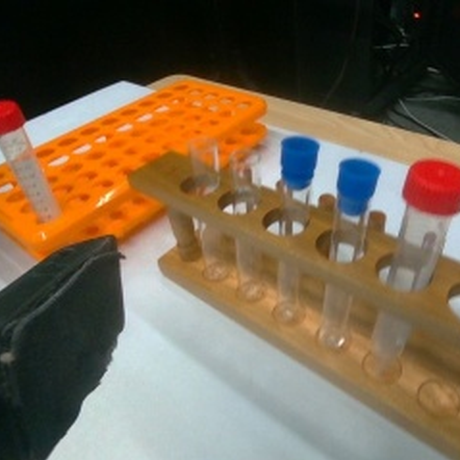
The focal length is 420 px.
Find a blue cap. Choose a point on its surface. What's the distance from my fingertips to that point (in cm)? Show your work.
Where the fingertips would meet: at (307, 254), depth ≈ 11.2 cm
Blue cap: at (299, 147), depth ≈ 17.3 cm
Ahead = object depth - fingertip depth = 17.3 - 11.2 = 6.1 cm
Right of the fingertips ≈ 0.1 cm
Down from the fingertips ≈ -4.1 cm
Distance = √(ahead² + right² + down²) = √(6.1² + 0.1² + (-4.1)²) = 7.4 cm
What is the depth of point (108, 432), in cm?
21.6
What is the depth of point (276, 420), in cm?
21.3
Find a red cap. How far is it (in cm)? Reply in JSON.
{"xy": [437, 181], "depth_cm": 13.7}
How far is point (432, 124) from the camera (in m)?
1.73
